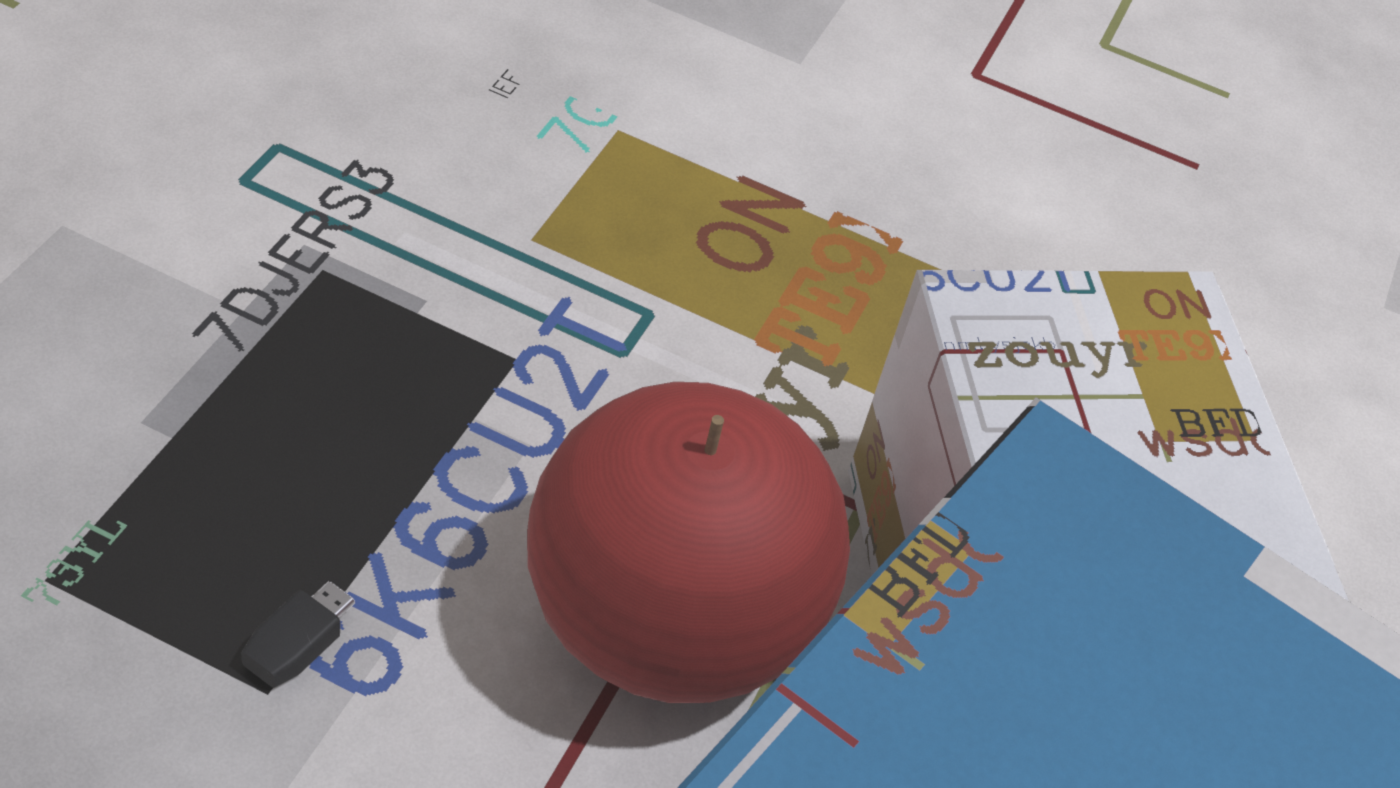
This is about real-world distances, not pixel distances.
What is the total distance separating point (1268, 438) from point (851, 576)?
0.349 feet

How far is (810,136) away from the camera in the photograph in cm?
54.7

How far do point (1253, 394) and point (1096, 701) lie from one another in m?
0.233

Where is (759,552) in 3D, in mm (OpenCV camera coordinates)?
(12, 32, 374)

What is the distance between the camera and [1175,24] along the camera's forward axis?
0.610m

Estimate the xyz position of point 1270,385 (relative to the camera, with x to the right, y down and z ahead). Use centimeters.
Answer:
(15.8, -0.2, 50.9)

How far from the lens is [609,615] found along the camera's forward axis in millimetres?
377

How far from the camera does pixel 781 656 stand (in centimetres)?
38.7

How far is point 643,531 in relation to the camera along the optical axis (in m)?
0.372

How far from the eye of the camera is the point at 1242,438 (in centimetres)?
39.1

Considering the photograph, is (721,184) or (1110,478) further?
(721,184)

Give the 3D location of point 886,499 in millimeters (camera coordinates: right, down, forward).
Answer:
(44, 25, 434)

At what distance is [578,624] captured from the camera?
0.383 meters

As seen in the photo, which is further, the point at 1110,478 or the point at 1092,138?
the point at 1092,138

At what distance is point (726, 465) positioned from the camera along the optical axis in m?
0.379

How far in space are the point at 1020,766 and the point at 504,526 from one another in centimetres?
27.5

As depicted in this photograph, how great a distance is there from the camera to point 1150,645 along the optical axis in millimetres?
188

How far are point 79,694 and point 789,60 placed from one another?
11.40 inches

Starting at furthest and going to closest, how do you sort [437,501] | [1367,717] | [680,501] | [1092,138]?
[1092,138] > [437,501] > [680,501] > [1367,717]

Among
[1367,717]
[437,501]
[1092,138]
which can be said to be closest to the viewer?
[1367,717]

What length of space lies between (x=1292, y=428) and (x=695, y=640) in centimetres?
20.8

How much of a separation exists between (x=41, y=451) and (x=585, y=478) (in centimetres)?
14.2
